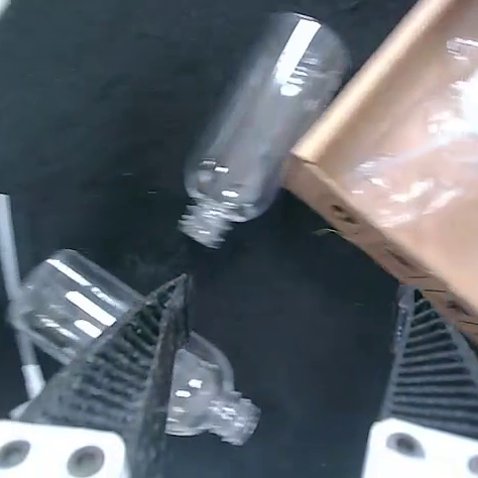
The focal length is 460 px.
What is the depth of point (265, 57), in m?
0.217
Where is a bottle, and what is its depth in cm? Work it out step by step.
Pixel: (288, 80)
Edge pixels: (196, 239), (322, 24)
Size in the image = sqrt((322 - 196)^2 + (239 - 24)^2) = 249 px
Actual size: about 11.4 cm
Distance from the camera = focal length * actual size / size in the image = 460 * 11.4 / 249 = 21.1 cm
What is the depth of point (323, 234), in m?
0.233
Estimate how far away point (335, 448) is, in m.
0.220
